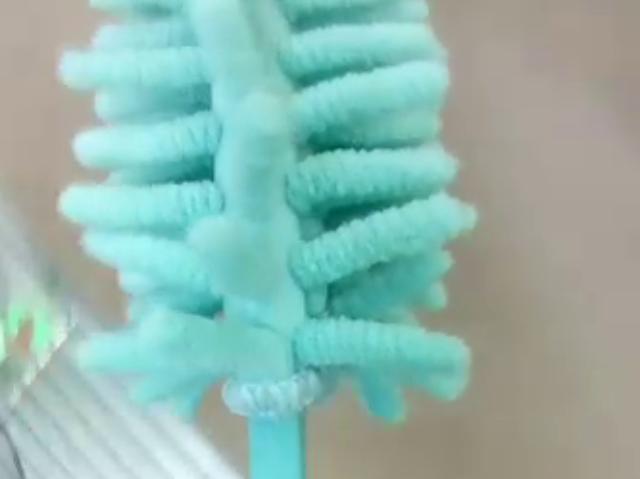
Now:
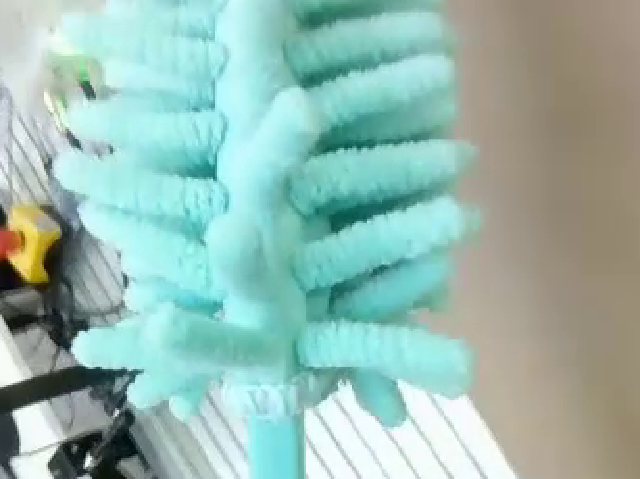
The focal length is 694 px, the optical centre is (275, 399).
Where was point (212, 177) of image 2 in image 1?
moved
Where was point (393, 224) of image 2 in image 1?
moved
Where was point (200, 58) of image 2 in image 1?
moved
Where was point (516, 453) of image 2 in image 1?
out of view
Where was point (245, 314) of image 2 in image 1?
moved
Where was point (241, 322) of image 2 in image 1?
moved
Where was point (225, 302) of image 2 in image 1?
moved
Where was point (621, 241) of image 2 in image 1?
out of view
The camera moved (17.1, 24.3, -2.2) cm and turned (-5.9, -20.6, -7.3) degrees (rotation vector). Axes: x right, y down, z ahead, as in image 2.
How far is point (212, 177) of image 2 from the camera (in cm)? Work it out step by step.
Same point in image 1: it moved, so can't triangulate
Depth ≈ 10.3 cm
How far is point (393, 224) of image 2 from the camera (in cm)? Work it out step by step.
Same point in image 1: it moved, so can't triangulate
Depth ≈ 9.9 cm
